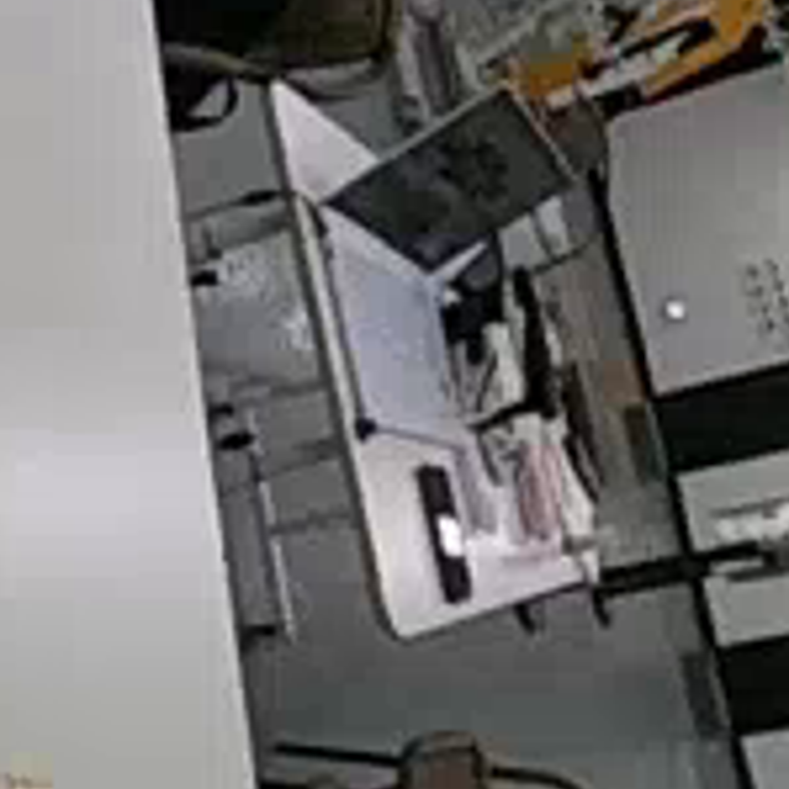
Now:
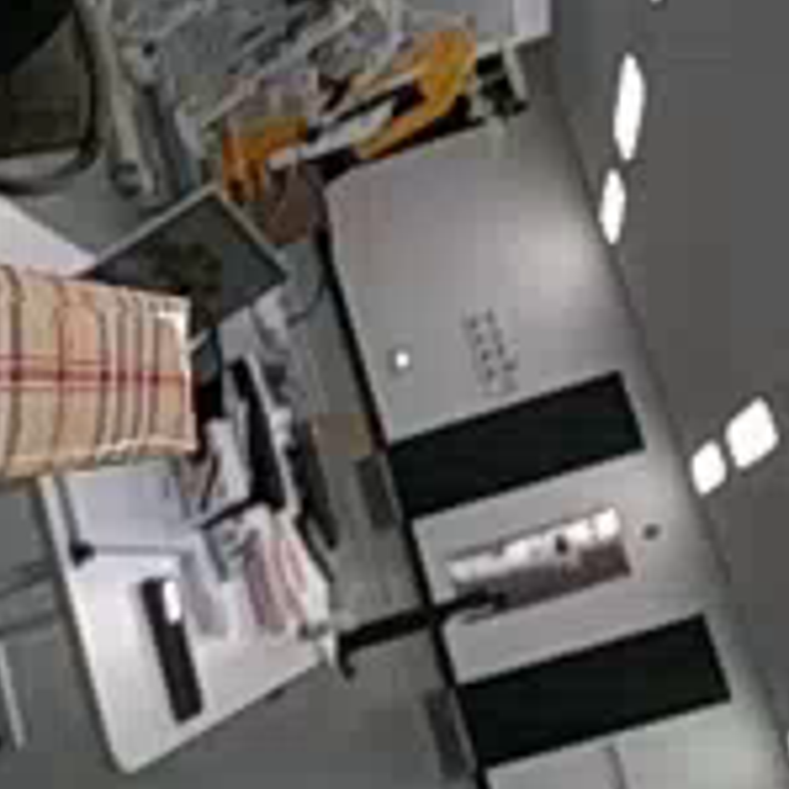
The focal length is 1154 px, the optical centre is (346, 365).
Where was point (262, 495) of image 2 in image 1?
[535, 402]
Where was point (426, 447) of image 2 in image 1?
[697, 400]
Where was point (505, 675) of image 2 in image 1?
[769, 641]
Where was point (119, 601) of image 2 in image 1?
[398, 480]
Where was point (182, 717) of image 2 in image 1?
[453, 599]
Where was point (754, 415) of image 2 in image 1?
out of view
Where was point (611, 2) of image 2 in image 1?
out of view
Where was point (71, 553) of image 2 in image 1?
[357, 428]
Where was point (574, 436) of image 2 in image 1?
out of view
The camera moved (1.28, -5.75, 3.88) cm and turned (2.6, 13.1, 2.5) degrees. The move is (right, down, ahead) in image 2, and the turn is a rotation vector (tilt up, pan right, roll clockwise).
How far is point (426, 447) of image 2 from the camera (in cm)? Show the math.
Match in image 1: (697, 400)
Lens distortion: small
Without the rotation = (697, 400) rotated by (-2.6, -13.1, -2.5) degrees = (426, 441)
Disparity in y = 441 - 447 = -6 px, too small to triangulate
Depth: about 996.3 cm
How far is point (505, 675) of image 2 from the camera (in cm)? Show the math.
Match in image 1: (769, 641)
Lens distortion: small
Without the rotation = (769, 641) rotated by (-2.6, -13.1, -2.5) degrees = (503, 668)
Disparity in y = 668 - 675 = -7 px, too small to triangulate
Depth: about 957.8 cm
